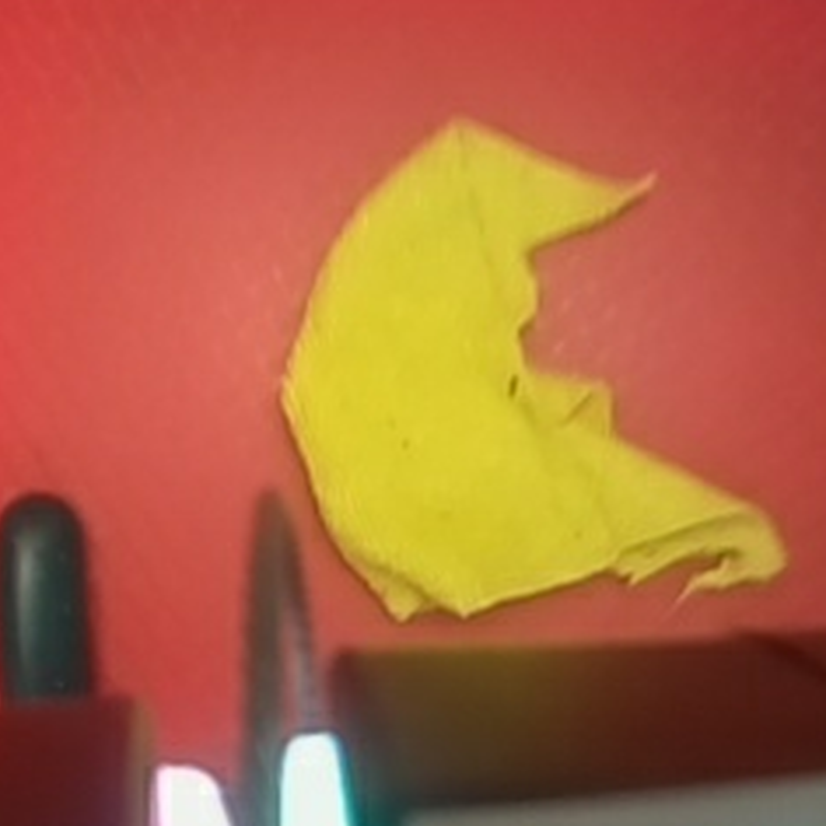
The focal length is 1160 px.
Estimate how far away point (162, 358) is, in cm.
30.8
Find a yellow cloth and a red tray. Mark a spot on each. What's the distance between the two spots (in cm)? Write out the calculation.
Yellow cloth: pixel (477, 481), depth: about 27.3 cm
Red tray: pixel (26, 85), depth: about 31.9 cm
Offset in the image plane: about 15.7 cm
Depth offset = 31.9 - 27.3 = 4.6 cm
Straight-line distance = sqrt(offset in the image plane^2 + depth offset^2) = sqrt(15.7^2 + 4.6^2) = 16.4 cm
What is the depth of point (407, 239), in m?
0.29
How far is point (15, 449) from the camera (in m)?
0.31
